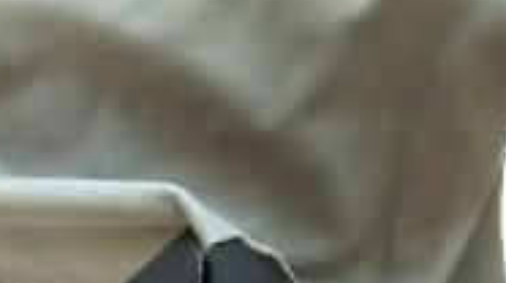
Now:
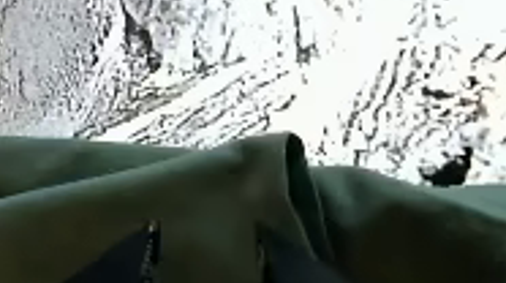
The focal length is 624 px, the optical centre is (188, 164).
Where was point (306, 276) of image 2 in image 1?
on the gripper
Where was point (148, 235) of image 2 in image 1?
on the gripper
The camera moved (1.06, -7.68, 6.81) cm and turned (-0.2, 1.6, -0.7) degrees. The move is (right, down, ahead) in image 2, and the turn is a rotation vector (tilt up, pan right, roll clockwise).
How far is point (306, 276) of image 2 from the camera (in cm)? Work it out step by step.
Match in image 1: it moves with the camera, so can't triangulate
Depth by eye ≈ 12.4 cm
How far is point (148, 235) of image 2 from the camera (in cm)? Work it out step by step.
Match in image 1: it moves with the camera, so can't triangulate
Depth by eye ≈ 15.0 cm
